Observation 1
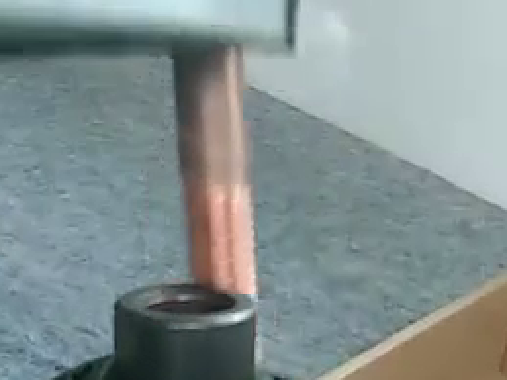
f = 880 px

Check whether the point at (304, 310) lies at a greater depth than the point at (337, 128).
no
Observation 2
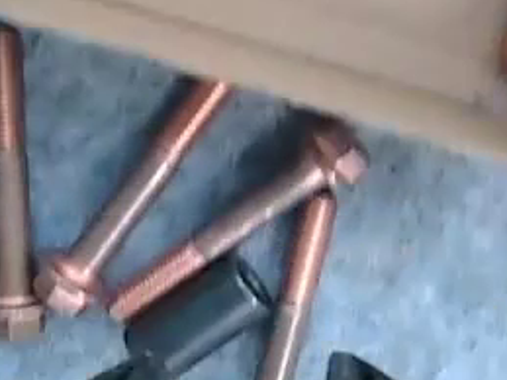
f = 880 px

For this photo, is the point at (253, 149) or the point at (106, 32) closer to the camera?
the point at (106, 32)
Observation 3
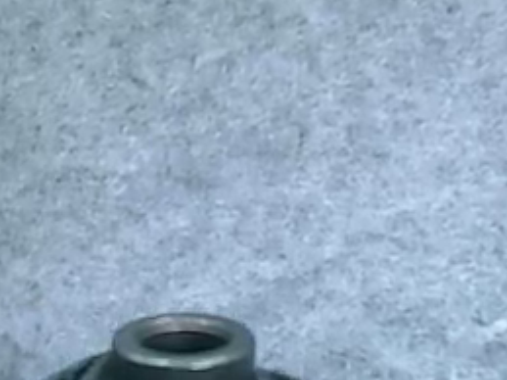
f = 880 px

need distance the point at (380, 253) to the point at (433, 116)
4.2 centimetres
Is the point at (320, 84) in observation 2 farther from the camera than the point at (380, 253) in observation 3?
no
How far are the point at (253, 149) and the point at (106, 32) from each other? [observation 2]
5.8 centimetres
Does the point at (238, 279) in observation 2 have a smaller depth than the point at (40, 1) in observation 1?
no
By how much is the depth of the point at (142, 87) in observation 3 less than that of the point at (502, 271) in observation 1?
21.8 centimetres
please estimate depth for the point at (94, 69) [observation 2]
21.1 centimetres
